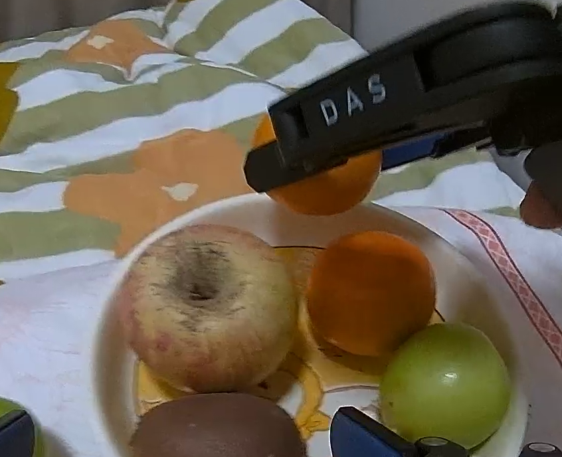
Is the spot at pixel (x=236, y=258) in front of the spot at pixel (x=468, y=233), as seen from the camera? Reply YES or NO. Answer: YES
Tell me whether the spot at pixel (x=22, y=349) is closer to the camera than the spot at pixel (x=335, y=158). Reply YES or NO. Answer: NO
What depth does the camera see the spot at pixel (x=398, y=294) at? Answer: 208 mm
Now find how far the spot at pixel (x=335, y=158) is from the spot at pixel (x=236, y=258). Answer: 64 mm
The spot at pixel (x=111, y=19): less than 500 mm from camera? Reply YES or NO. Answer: NO
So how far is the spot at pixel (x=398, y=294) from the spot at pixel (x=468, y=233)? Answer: 133 mm
